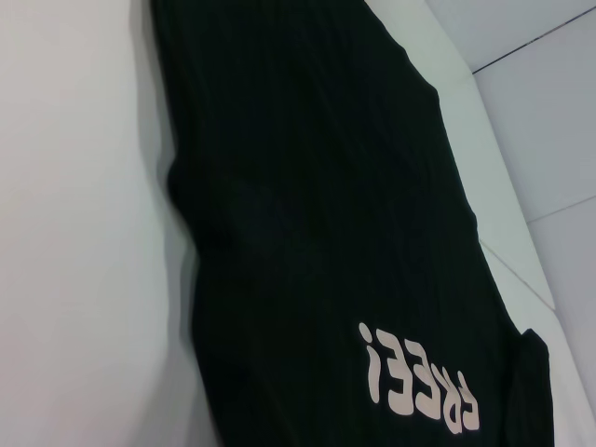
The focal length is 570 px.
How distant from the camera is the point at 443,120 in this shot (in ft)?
2.641

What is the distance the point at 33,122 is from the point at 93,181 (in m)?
0.030

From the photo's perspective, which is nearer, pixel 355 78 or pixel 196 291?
pixel 196 291

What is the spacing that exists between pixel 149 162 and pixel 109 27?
0.069 metres

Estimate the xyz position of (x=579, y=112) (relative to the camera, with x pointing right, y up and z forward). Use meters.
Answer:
(0.534, 0.214, 1.063)

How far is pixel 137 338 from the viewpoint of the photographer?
209 mm

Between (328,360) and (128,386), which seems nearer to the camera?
(128,386)

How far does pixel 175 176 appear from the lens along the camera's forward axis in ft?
0.848

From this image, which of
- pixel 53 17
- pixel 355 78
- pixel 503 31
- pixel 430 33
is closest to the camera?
pixel 53 17

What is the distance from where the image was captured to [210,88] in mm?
310

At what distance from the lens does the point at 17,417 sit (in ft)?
0.534

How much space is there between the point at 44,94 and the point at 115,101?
3.6 centimetres

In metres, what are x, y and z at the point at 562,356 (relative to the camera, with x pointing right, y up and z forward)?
(0.403, -0.193, 0.856)

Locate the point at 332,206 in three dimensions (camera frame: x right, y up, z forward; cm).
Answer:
(2.8, 1.4, 38.6)

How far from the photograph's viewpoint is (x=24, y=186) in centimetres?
19.5

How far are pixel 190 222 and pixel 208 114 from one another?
0.224ft

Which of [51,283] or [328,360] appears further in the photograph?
[328,360]

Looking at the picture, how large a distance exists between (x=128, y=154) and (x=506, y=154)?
101.8 centimetres

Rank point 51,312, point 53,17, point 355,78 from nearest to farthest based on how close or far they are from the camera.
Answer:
point 51,312 → point 53,17 → point 355,78

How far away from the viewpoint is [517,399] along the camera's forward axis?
0.543 m

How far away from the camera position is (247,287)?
10.00 inches

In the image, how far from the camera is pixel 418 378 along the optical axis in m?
0.390

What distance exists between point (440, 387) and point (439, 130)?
15.79 inches
